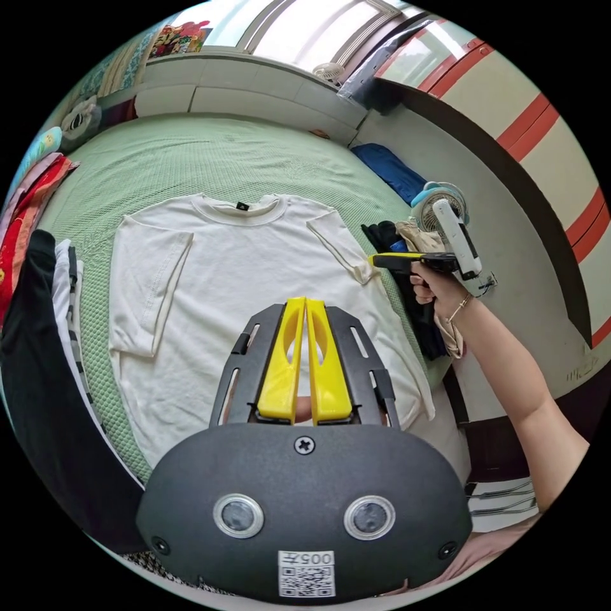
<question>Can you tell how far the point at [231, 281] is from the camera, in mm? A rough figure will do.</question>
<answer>278 millimeters.</answer>
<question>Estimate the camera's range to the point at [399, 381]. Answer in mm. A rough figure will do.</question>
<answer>339 millimeters.</answer>
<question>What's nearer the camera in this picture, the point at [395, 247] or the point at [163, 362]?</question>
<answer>The point at [163, 362].</answer>
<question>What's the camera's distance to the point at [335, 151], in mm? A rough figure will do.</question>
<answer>1014 millimeters.</answer>
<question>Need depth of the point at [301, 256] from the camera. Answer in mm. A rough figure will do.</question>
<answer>370 millimeters.</answer>
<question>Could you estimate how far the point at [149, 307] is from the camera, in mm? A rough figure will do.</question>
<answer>196 millimeters.</answer>
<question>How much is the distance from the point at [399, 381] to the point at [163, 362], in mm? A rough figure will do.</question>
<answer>426 millimeters.</answer>
